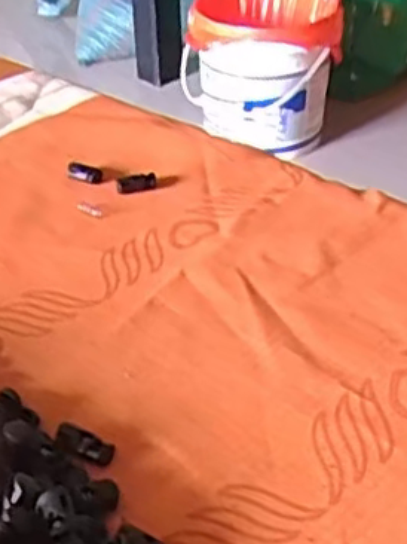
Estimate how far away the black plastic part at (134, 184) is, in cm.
58.0
